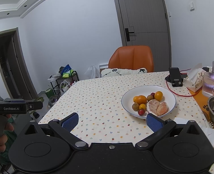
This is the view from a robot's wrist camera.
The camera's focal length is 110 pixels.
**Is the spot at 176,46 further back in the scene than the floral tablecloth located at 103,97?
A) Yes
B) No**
A

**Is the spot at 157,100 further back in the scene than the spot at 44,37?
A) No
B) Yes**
A

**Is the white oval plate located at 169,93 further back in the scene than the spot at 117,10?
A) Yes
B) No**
B

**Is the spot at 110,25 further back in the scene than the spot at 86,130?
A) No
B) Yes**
B

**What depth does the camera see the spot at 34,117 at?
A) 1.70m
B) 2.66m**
A

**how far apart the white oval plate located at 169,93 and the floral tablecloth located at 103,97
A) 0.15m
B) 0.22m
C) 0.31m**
C

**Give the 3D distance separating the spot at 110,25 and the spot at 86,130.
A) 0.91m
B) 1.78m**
B

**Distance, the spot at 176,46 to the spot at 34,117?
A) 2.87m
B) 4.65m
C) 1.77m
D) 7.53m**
A

